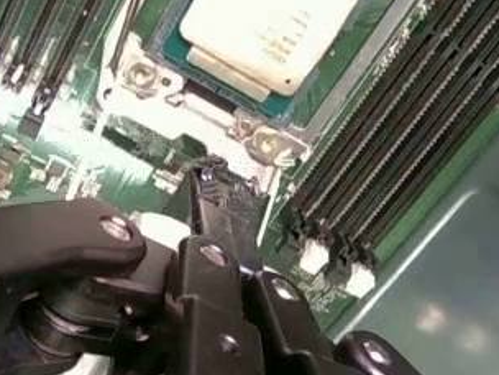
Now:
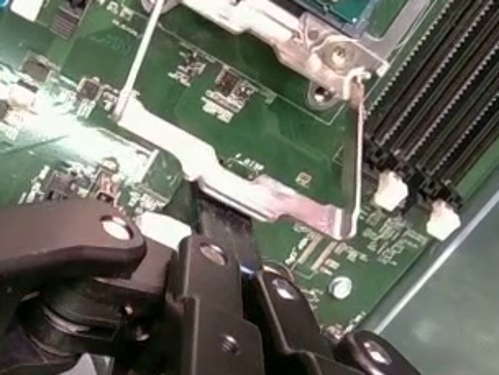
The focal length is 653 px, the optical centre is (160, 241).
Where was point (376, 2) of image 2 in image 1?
[298, 100]
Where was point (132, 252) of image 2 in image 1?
on the gripper
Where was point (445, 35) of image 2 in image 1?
[359, 125]
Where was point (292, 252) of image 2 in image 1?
hidden
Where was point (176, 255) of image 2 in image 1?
on the gripper
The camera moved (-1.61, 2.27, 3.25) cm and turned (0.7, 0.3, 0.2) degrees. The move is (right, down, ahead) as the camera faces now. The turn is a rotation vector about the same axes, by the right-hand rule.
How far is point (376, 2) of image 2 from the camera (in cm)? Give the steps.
In image 1: (298, 100)
Lens distortion: small
Corrected for the turn = (298, 100) rotated by (-0.7, -0.3, -0.2) degrees = (294, 108)
Parallax in y = 108 − 2 = 106 px
Pixels from centre = 108 − 241 = -133 px
Depth = (focal length × move down − pixels from centre × move ahead) ÷ parallax = (653 × 2.27 − (-133) × 3.25) ÷ 106 = (1482.31 − (-432.25)) ÷ 106 = 1914.56 ÷ 106 = 18.1 cm
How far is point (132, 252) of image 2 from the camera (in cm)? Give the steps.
In image 1: it moves with the camera, so can't triangulate
Estimated depth ≈ 11.6 cm
